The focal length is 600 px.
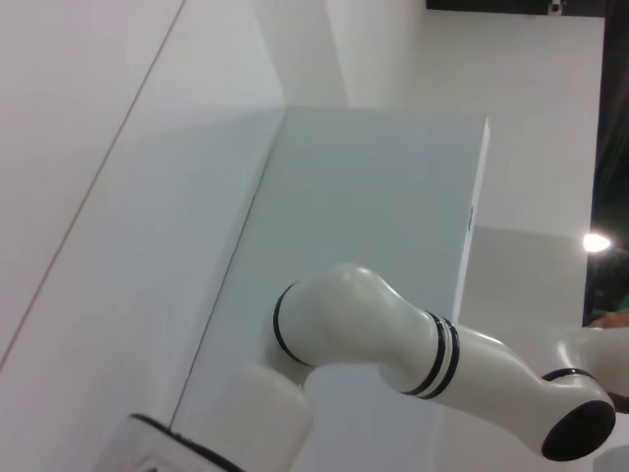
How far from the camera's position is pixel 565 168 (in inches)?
84.70

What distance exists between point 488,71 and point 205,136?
185.3 cm

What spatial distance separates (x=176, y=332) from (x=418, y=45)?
6.817 ft

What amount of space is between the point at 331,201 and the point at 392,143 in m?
0.164

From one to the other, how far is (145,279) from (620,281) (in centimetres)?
517.1

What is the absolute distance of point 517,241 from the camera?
204.0cm

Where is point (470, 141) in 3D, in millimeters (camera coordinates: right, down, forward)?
(292, -176, 1082)

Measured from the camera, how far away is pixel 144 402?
33.36 inches

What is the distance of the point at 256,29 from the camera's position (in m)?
1.047

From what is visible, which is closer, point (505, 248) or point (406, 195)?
point (406, 195)

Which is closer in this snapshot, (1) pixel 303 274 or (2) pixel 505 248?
(1) pixel 303 274

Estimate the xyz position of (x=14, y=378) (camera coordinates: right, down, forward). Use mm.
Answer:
(-293, 139, 603)

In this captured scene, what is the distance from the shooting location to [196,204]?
35.85 inches

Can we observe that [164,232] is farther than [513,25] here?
No

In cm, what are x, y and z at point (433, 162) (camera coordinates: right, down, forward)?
(22.5, -13.6, 107.4)

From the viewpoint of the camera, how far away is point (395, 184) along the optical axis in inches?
41.97

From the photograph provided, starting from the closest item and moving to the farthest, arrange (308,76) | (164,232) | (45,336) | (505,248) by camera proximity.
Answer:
(45,336)
(164,232)
(308,76)
(505,248)

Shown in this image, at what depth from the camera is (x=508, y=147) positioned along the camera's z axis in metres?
2.243

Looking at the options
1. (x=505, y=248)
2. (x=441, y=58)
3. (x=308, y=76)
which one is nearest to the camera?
(x=308, y=76)

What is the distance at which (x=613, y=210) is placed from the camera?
5046 mm

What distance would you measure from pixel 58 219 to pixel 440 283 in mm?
582

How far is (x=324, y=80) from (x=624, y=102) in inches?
132.64

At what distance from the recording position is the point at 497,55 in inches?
97.91
